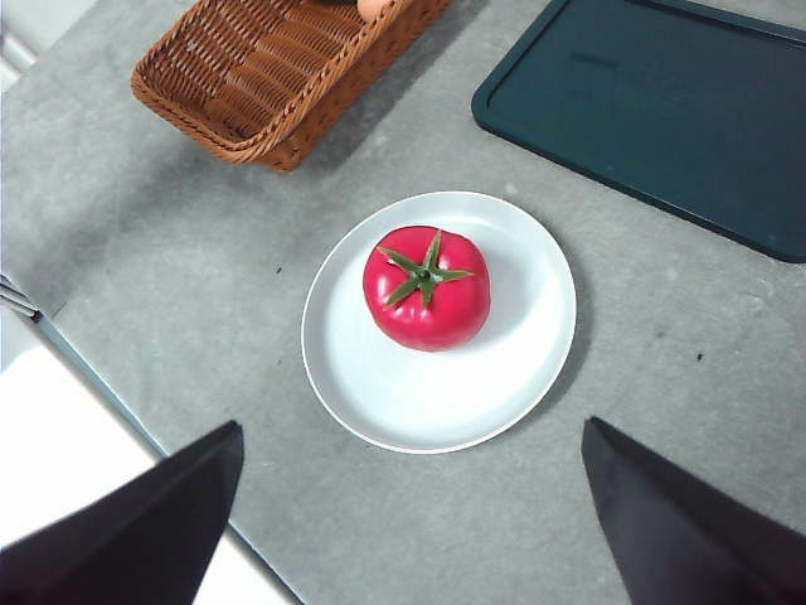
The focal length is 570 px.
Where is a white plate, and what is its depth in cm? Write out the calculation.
Position in the image: (407, 400)
Edge pixels: (302, 322), (574, 322)
Span in pixels = 574 - 302 = 272 px
True span ~ 18.5 cm
Depth = focal length * true span / span in pixels = 570 * 18.5 / 272 = 38.8 cm
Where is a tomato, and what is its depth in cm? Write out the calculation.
Position in the image: (426, 277)
Edge pixels: (363, 288), (489, 288)
Span in pixels = 489 - 363 = 126 px
True span ~ 7.7 cm
Depth = focal length * true span / span in pixels = 570 * 7.7 / 126 = 34.8 cm
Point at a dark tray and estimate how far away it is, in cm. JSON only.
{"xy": [668, 100], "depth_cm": 40.4}
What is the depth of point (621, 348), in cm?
34.7
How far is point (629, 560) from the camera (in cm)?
10.2
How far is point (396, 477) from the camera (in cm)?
35.5
